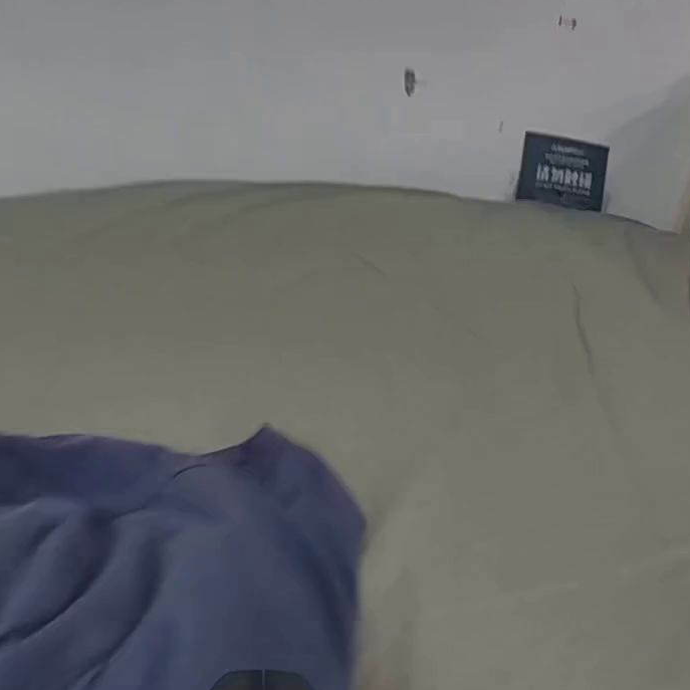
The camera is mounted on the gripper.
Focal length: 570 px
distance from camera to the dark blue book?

It's roughly 34.6 inches from the lens.

